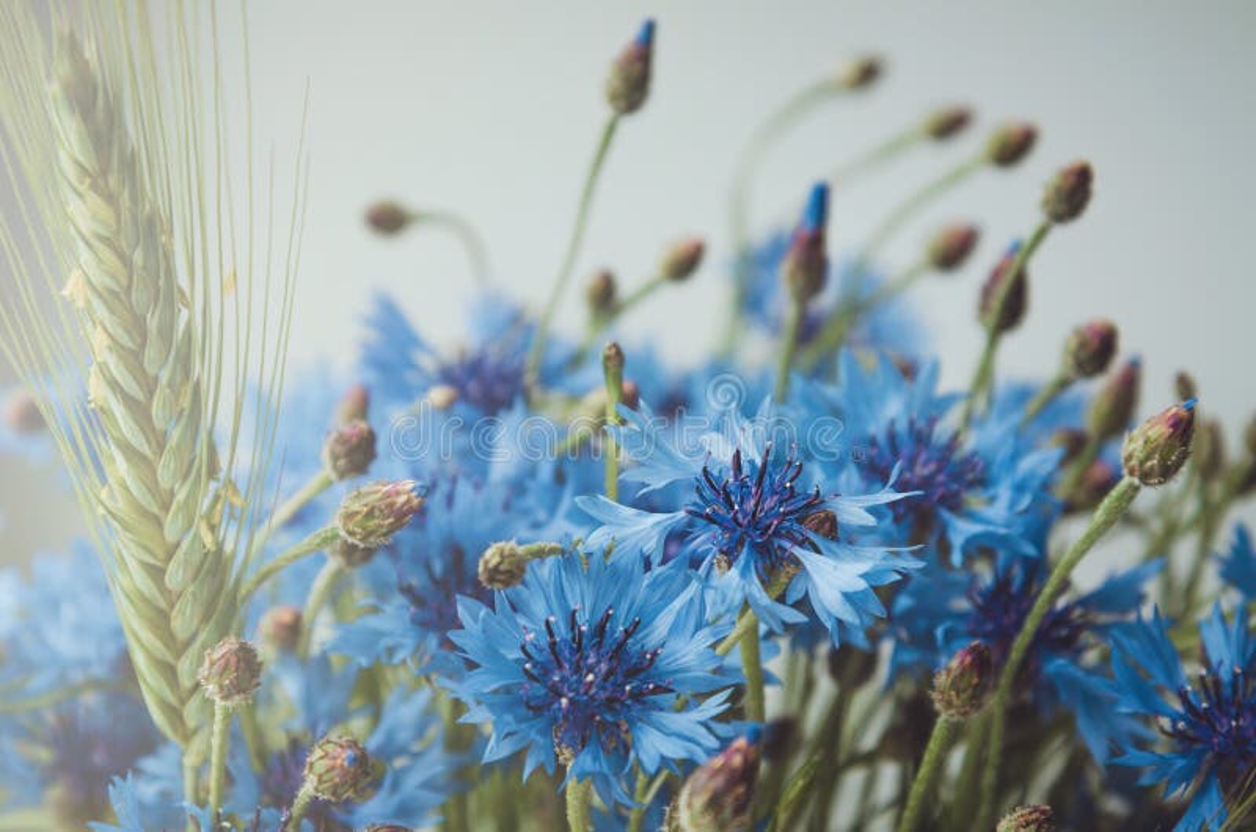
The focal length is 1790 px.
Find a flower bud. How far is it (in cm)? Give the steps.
Location: (809, 248)
Edge pixels: (799, 299), (820, 182)
Span in the image = √((820 − 799)² + (299 − 182)²) = 119 px
True span ≈ 2.0 cm
Distance = focal length × true span / span in the image = 1790 × 2.0 / 119 = 30.1 cm
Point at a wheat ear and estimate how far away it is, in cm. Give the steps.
Location: (145, 407)
Edge pixels: (69, 36), (201, 759)
Span in the image = √((201 − 69)² + (759 − 36)²) = 735 px
True span ≈ 9.1 cm
Distance = focal length × true span / span in the image = 1790 × 9.1 / 735 = 22.2 cm
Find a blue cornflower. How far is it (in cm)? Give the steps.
Location: (755, 518)
Edge pixels: (614, 430), (890, 581)
Span in the image = √((890 − 614)² + (581 − 430)²) = 315 px
True span ≈ 4.0 cm
Distance = focal length × true span / span in the image = 1790 × 4.0 / 315 = 22.7 cm
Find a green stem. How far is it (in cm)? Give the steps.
Location: (1030, 631)
Edge pixels: (974, 826), (1124, 478)
Span in the image = √((1124 − 974)² + (826 − 478)²) = 379 px
True span ≈ 4.8 cm
Distance = focal length × true span / span in the image = 1790 × 4.8 / 379 = 22.7 cm
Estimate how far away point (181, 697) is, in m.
0.230
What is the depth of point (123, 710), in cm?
28.8
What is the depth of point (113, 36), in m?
0.221
